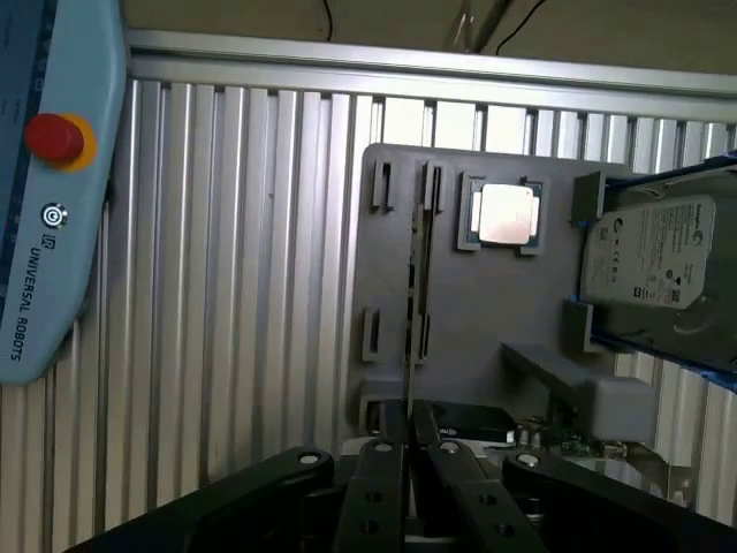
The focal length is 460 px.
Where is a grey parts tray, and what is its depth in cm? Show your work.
Pixel: (487, 296)
Opposite edges: (355, 272), (575, 290)
Size in pixels = √((575 − 355)² + (290 − 272)²) = 221 px
Physical size ≈ 17.0 cm
Distance from the camera = focal length × physical size ÷ size in pixels = 460 × 17.0 ÷ 221 = 35.4 cm
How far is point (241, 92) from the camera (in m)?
0.339
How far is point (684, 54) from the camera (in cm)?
118.2
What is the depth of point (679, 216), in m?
0.245
